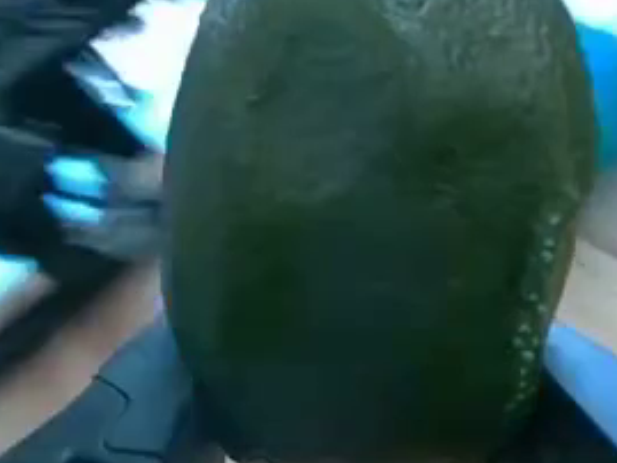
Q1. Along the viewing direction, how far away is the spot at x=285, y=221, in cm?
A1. ~7.2 centimeters

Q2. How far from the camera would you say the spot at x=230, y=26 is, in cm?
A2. ~7.3 centimeters

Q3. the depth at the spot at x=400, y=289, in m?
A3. ~0.073 meters

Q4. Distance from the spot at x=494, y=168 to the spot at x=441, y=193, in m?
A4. ~0.006 meters

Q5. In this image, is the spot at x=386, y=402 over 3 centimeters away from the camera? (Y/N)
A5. Y

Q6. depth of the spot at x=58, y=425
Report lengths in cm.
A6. ~6.5 centimeters

